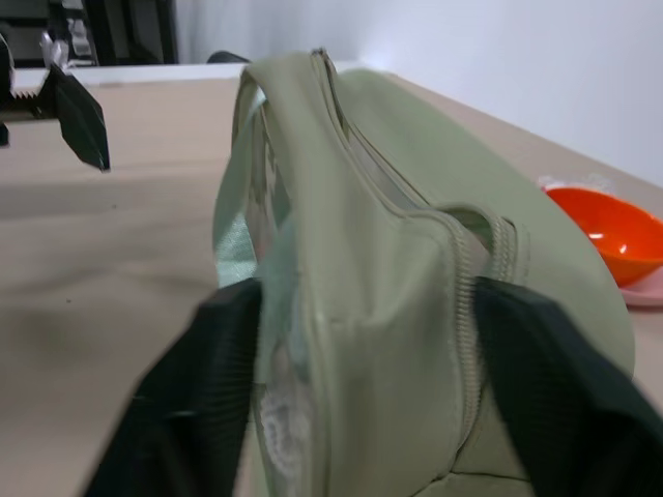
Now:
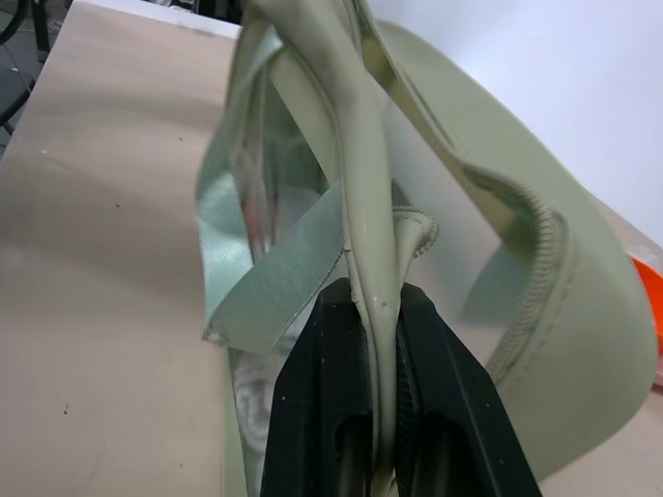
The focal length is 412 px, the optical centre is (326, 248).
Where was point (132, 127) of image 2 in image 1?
[66, 209]
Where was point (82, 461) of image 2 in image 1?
out of view
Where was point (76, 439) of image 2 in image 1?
out of view
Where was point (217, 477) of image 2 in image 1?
out of view
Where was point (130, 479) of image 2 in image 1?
out of view
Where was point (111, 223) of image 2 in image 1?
[73, 319]
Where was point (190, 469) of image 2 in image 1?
out of view
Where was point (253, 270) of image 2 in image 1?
moved
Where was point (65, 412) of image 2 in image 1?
out of view
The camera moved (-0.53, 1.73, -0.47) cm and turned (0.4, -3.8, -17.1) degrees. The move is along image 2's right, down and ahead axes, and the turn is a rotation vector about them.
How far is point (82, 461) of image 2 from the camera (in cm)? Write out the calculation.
Same point in image 1: out of view, so can't triangulate
Depth by eye ≈ 16.6 cm
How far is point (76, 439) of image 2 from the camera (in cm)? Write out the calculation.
Same point in image 1: out of view, so can't triangulate
Depth by eye ≈ 17.2 cm
